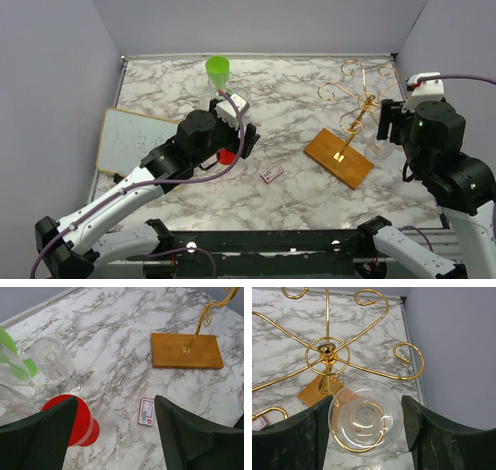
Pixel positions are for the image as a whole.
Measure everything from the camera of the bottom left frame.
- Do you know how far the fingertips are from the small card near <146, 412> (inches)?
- 10.1 in
